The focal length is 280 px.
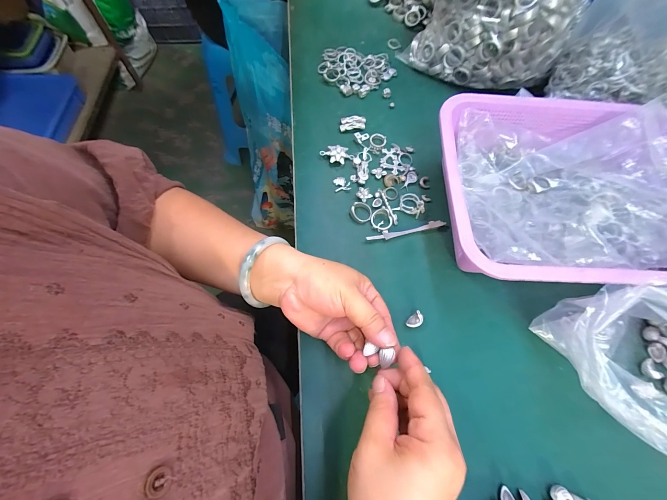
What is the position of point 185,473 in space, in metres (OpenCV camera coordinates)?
(-0.075, 0.114, 0.144)

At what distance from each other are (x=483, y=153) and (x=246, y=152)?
1022 millimetres

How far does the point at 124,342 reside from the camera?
150mm

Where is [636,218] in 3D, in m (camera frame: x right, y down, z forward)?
(0.332, -0.035, 0.310)

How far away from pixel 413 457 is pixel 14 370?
20.0cm

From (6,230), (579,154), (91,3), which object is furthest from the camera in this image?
(91,3)

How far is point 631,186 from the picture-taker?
0.31 meters

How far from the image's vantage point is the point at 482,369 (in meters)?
0.29

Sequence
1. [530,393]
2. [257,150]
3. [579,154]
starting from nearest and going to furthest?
[530,393], [579,154], [257,150]

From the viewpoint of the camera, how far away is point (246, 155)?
1.19 metres

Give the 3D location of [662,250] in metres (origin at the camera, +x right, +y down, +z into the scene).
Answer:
(0.356, 0.001, 0.306)

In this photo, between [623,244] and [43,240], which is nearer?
[43,240]

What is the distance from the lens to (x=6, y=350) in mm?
120

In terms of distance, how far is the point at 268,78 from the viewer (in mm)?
581

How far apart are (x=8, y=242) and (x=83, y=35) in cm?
151.5

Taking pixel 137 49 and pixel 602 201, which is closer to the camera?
pixel 602 201

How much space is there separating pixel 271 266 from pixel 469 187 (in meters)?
0.24

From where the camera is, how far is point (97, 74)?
3.855 feet

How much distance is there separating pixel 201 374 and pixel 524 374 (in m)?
0.31

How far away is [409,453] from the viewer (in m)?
0.17

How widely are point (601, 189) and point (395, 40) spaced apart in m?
0.39

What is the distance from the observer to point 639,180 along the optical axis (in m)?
0.30

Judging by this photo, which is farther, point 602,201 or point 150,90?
point 150,90
